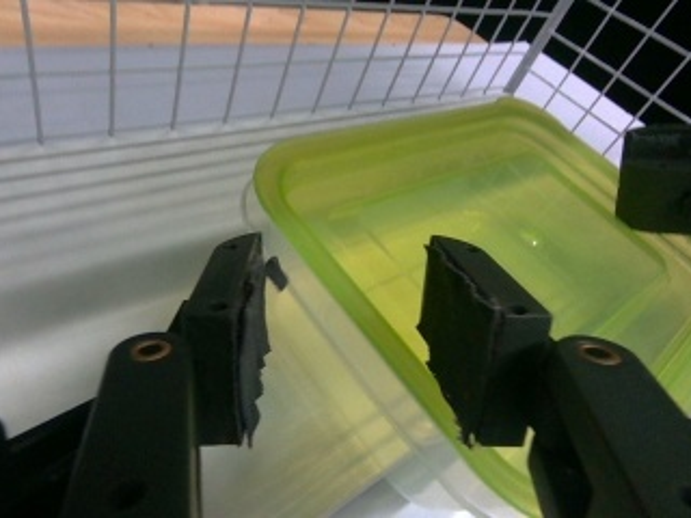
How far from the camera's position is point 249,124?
215 millimetres

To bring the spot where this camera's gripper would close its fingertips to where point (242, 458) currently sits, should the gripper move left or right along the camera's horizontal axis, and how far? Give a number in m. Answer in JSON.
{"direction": "left", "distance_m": 0.026}

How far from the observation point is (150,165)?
0.176m

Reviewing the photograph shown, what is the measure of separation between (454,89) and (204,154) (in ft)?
0.637

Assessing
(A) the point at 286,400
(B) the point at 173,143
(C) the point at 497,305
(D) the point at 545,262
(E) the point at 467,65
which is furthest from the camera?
(E) the point at 467,65

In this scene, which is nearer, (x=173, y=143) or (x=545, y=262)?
(x=173, y=143)

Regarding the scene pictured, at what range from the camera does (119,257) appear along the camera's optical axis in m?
0.144

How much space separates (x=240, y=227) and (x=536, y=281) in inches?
4.93

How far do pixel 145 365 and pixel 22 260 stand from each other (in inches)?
3.92

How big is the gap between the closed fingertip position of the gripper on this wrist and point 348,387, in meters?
0.046

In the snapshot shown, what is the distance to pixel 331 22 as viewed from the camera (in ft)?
1.118

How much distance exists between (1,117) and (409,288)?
167mm

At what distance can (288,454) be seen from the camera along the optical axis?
12.6cm

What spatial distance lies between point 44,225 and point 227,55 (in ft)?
0.521

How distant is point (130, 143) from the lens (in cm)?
17.9

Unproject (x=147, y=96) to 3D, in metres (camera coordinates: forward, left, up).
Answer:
(0.201, 0.088, 0.073)

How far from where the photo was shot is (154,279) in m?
0.144

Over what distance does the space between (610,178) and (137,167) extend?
212 millimetres

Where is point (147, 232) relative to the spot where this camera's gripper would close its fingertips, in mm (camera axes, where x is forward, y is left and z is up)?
(41, 67, 17)

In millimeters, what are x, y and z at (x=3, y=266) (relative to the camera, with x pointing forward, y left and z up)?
(128, 100, -2)

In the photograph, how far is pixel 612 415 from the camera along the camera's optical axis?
0.191ft

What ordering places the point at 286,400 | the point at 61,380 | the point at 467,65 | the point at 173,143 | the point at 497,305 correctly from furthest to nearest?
the point at 467,65 → the point at 173,143 → the point at 286,400 → the point at 61,380 → the point at 497,305

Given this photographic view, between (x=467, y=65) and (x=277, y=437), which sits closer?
(x=277, y=437)

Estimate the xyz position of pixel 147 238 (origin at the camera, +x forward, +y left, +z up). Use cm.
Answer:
(15.3, 6.7, 0.7)

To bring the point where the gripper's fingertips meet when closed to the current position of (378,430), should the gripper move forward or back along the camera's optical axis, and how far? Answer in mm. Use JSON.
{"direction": "forward", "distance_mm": 27}

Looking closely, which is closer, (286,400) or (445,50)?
(286,400)

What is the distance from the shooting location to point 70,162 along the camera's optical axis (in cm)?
16.2
